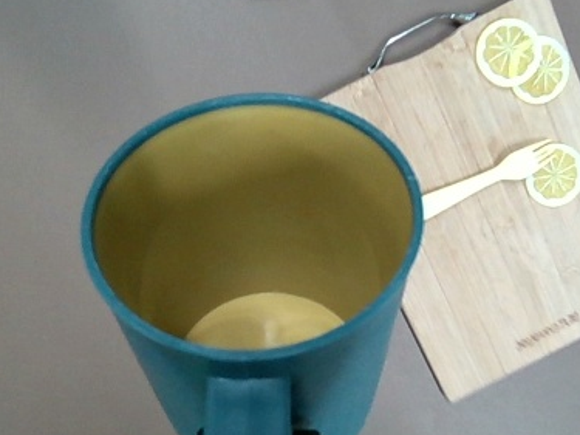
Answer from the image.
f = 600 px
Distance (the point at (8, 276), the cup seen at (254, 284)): 41.7 centimeters
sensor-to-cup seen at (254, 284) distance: 22.6 centimeters
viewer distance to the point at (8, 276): 55.9 centimeters
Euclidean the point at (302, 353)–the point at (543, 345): 55.2 centimeters
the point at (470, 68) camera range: 54.9 centimeters
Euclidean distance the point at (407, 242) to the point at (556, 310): 51.7 centimeters
